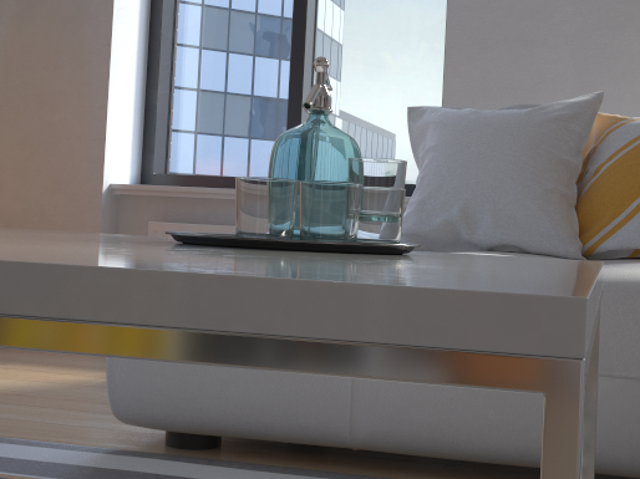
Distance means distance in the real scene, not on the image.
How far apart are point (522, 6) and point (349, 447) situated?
2.18 metres

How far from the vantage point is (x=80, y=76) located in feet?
14.1

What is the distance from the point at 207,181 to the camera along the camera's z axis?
4.51 metres

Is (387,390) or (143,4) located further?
(143,4)

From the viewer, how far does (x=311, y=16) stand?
14.7ft

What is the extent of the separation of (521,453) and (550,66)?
209 cm

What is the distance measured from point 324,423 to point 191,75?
2.80m

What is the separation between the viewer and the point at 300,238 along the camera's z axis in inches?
53.0

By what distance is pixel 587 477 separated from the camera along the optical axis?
162cm

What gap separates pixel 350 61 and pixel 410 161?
0.48 m

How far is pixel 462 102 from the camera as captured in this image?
391cm

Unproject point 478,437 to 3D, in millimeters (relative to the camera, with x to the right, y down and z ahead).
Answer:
(295, 366, 2060)

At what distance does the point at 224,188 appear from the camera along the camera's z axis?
449cm

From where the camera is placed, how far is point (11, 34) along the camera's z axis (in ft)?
14.3

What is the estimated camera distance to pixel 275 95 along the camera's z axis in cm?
457

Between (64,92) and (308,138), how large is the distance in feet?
9.98

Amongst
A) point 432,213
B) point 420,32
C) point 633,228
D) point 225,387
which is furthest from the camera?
point 420,32

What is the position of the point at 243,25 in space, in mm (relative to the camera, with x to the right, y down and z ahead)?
(-322, -900, 4609)

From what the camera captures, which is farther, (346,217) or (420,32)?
(420,32)

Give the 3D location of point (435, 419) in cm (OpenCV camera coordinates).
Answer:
(22, 34, 208)

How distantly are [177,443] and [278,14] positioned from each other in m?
2.63

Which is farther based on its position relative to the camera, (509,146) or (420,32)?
(420,32)

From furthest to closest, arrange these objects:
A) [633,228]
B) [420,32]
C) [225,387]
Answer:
[420,32], [633,228], [225,387]
